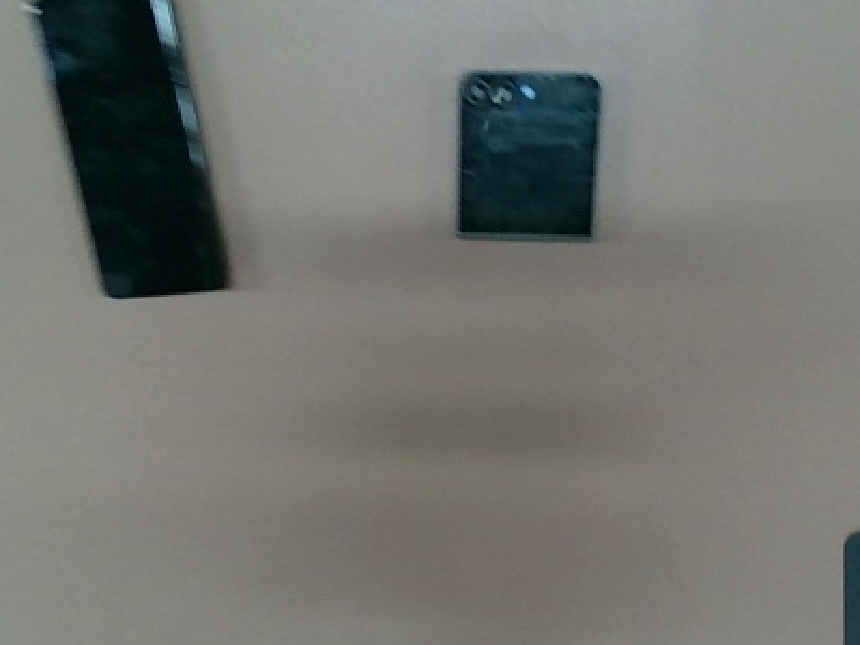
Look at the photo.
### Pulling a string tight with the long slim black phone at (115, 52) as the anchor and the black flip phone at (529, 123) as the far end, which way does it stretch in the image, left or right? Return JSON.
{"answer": "right"}

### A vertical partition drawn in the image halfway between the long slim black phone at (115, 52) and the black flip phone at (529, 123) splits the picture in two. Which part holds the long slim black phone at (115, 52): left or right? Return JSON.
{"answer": "left"}

